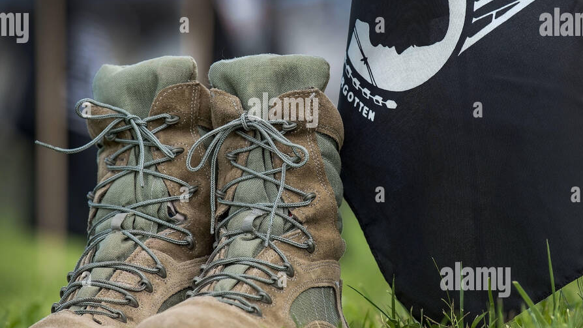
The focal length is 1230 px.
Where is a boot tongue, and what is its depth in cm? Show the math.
Position in the image: (128, 186)
Endpoints: (94, 294), (148, 60)
Size in pixels = sqrt((148 - 94)**2 + (294 - 60)**2) = 240 px
Actual size ~ 21.5 cm
Depth = focal length * actual size / size in pixels = 1230 * 21.5 / 240 = 110.2 cm
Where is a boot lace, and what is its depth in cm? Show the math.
Position in the image: (122, 210)
Endpoints: (107, 315), (137, 117)
Size in pixels = sqrt((137 - 107)**2 + (315 - 117)**2) = 200 px
Actual size ~ 17.5 cm
Depth = focal length * actual size / size in pixels = 1230 * 17.5 / 200 = 107.6 cm
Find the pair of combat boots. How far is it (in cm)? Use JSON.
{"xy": [203, 214], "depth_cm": 109.4}
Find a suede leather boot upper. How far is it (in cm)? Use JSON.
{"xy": [132, 209], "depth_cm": 107.5}
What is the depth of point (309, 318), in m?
1.026
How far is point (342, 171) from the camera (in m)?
1.108
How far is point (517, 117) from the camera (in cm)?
102.6
